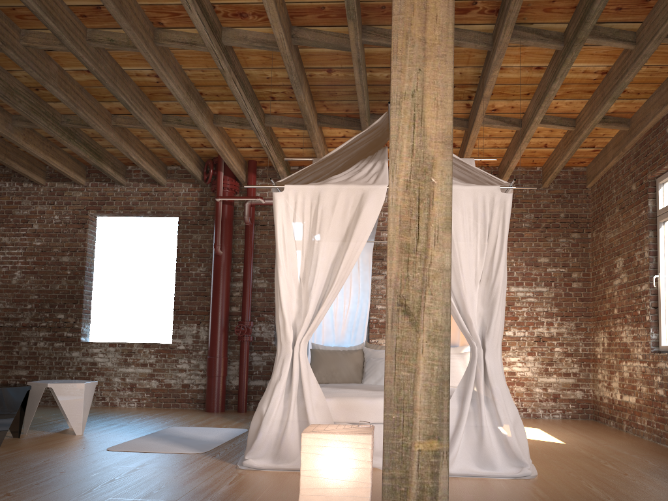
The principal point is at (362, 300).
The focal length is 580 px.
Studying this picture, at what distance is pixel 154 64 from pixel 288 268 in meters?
2.27

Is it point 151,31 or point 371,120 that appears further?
point 371,120

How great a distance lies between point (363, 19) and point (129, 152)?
366cm

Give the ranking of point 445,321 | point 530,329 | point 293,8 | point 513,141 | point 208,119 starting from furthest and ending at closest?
1. point 530,329
2. point 513,141
3. point 208,119
4. point 293,8
5. point 445,321

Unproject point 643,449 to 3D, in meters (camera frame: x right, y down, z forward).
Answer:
(2.57, 1.37, 5.26)

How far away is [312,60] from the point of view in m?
5.31

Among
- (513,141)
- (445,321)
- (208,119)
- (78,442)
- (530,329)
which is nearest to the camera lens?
(445,321)

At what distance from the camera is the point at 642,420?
5992mm

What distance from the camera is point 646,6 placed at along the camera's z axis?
4.44 metres

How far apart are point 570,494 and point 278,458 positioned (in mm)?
1971

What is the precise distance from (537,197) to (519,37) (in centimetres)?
334

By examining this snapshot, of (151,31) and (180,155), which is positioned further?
(180,155)

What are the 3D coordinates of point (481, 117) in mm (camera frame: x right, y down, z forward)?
(1184, -1836, 5789)

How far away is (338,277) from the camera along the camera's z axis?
14.0 ft

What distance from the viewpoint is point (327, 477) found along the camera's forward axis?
2.51m

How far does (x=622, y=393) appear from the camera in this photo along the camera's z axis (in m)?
6.54

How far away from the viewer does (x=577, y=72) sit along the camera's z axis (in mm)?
5414

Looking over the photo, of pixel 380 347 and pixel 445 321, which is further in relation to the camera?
pixel 380 347

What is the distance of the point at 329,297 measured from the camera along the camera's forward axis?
4.28m

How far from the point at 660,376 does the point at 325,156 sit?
3.87 metres

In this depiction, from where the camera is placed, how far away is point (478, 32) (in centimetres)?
481

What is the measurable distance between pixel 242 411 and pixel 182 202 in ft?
9.94

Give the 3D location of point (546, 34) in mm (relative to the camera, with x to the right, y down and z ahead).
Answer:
(1512, -2198, 4765)
